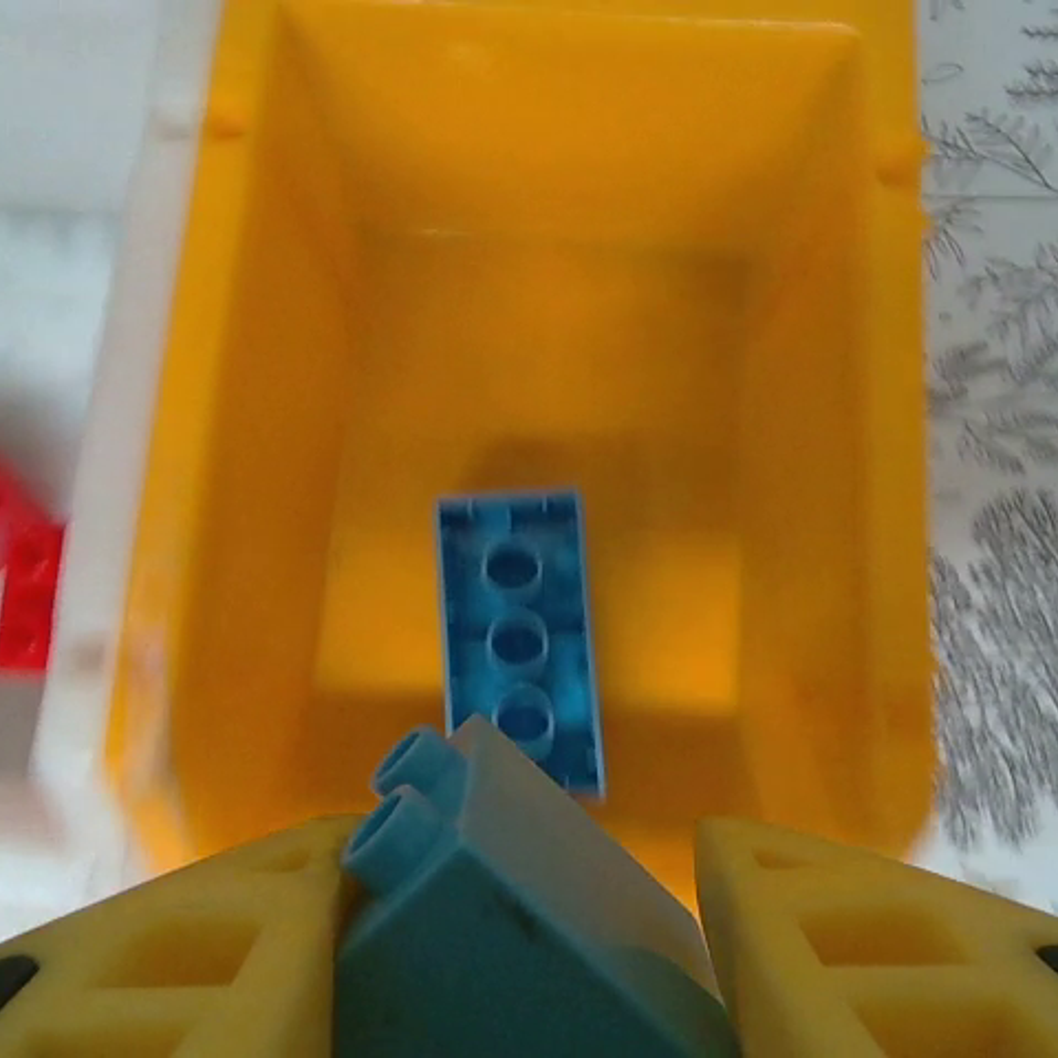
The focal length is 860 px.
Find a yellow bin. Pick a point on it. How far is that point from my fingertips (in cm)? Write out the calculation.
Where the fingertips would meet: pixel (533, 856), depth ≈ 9.3 cm
Yellow bin: pixel (254, 441), depth ≈ 15.3 cm
Forward = object depth − fingertip depth = 15.3 − 9.3 = 6.0 cm
Right of the fingertips ≈ -4.9 cm
Down from the fingertips ≈ -5.1 cm
Straight-line distance = √(forward² + right² + down²) = √(6.0² + (-4.9)² + (-5.1)²) = 9.3 cm
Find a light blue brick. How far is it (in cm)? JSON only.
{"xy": [483, 871], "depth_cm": 7.0}
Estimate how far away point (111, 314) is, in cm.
13.8
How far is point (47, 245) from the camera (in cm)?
22.3
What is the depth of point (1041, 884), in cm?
19.3
